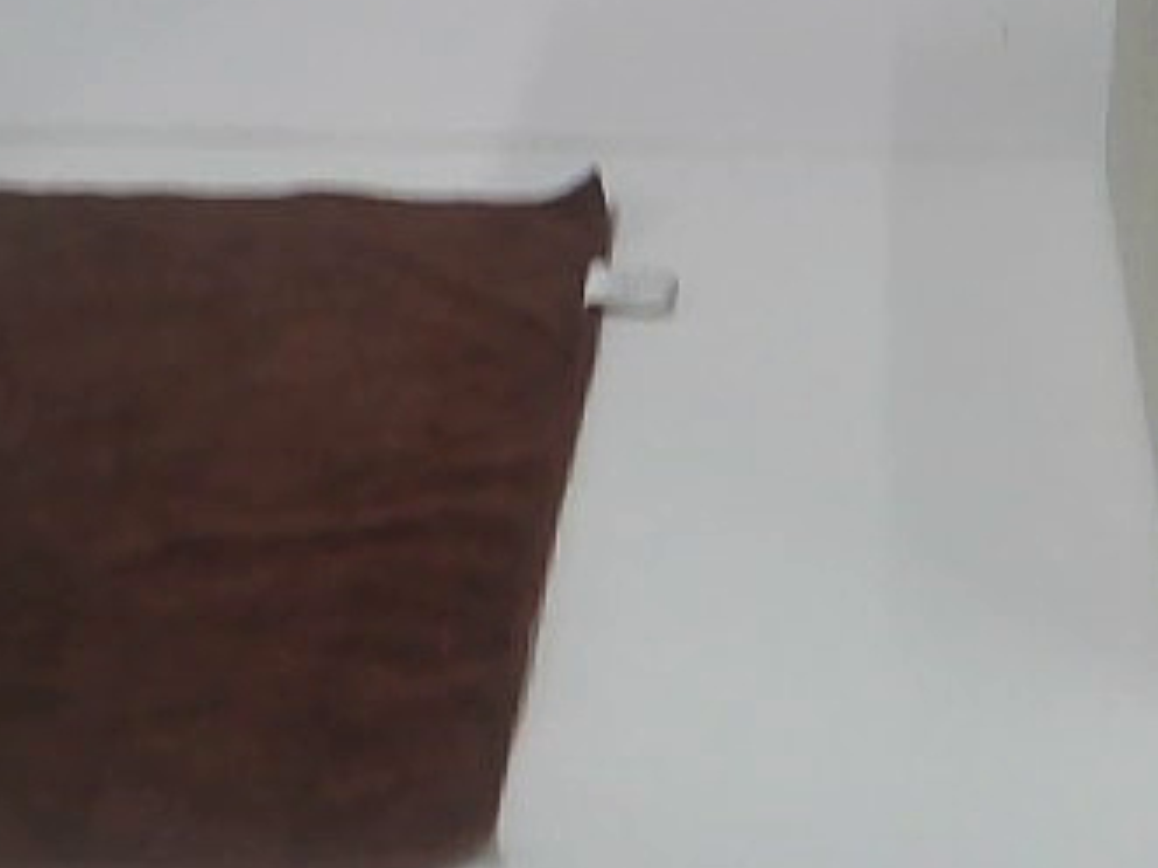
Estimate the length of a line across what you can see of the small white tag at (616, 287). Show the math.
True span ≈ 3.4 cm
Opposite edges: (585, 283), (675, 297)
Apparent span = √((675 − 585)² + (297 − 283)²) = 91 px
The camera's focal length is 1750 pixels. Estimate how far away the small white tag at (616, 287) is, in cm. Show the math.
Depth = focal length × true span / apparent span = 1750 × 3.4 / 91 = 65.4 cm
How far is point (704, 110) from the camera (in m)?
0.73
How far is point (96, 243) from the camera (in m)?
0.68
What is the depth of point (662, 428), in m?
0.59
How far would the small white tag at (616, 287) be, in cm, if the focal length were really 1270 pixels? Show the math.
Depth = focal length × true span / apparent span = 1270 × 3.4 / 91 = 47.5 cm
